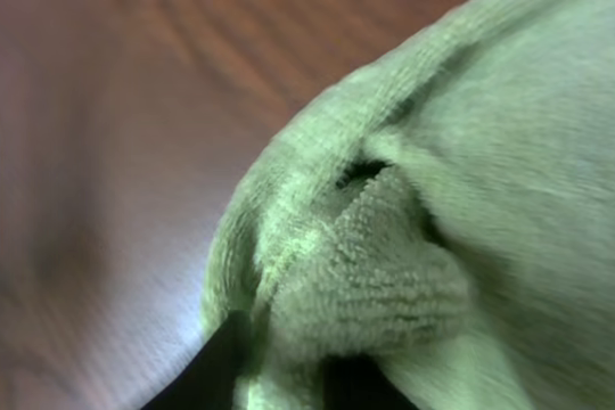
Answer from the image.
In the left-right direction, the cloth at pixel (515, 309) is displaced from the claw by eight centimetres right.
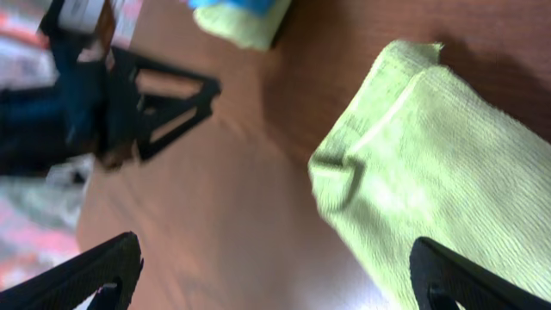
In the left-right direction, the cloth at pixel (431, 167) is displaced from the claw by nine centimetres right.
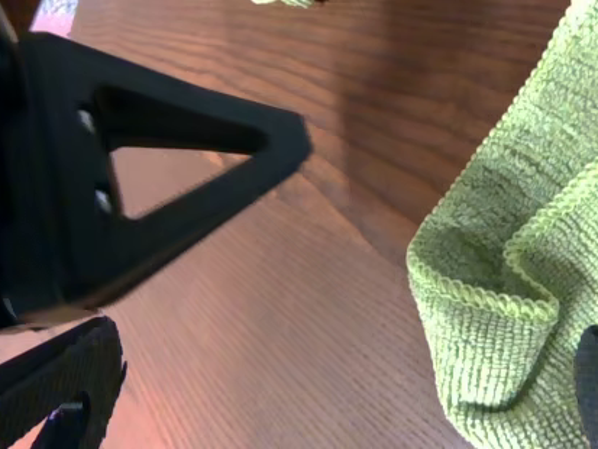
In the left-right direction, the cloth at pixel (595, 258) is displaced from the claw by six centimetres right.
